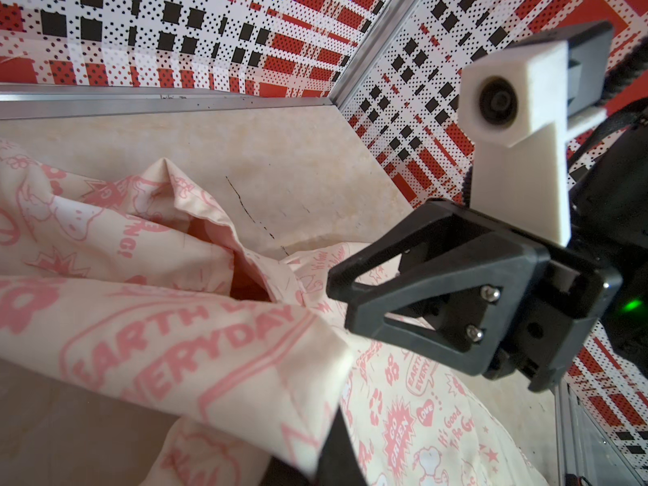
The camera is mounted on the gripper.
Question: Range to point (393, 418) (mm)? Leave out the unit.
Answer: 293

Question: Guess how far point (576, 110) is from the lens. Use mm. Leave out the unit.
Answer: 112

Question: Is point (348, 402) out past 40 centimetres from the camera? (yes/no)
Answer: No

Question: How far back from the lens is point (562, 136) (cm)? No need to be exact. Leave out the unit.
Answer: 12

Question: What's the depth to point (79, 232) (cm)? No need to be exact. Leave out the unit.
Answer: 16

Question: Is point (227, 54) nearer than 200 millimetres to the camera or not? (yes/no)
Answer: No

